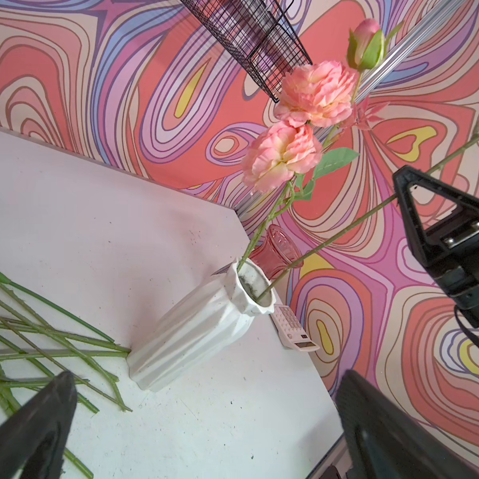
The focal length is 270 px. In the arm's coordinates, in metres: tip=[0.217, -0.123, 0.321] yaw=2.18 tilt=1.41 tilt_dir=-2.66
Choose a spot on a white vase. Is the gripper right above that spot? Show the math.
White vase: pixel (210, 318)
Where the gripper would land: below the picture
Gap right in the picture ≈ 0.114 m
Gap up in the picture ≈ 0.149 m
Picture right, in the arm's axes = (cos(yaw), sin(yaw)) = (cos(2.18), sin(2.18)) = (-0.572, 0.820)
Picture up, in the arm's axes = (-sin(yaw), cos(yaw)) = (-0.820, -0.572)
Move = gap right · picture right + gap up · picture up = 0.114 · (-0.572, 0.820) + 0.149 · (-0.820, -0.572) = (-0.187, 0.008) m
Target = tip + move = (0.217, -0.123) + (-0.187, 0.008) = (0.030, -0.115) m
Length of the move = √((-0.187)² + 0.008²) = 0.187 m
Lined up (within 0.02 m)? 0.187 ≥ 0.02, so no
